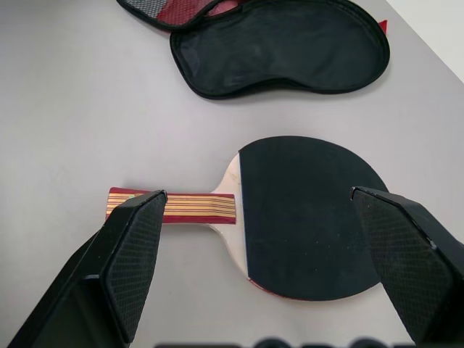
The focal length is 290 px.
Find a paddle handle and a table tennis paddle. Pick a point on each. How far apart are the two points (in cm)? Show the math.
Paddle handle: at (185, 208), depth ≈ 22.5 cm
Table tennis paddle: at (280, 212), depth ≈ 24.6 cm
Difference across the image ≈ 7.9 cm
Depth difference = 24.6 - 22.5 = 2.1 cm
Distance = √(difference across the image² + depth difference²) = √(7.9² + 2.1²) = 8.2 cm
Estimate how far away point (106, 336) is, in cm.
6.6
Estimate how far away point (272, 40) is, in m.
0.339
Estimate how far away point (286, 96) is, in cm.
31.3
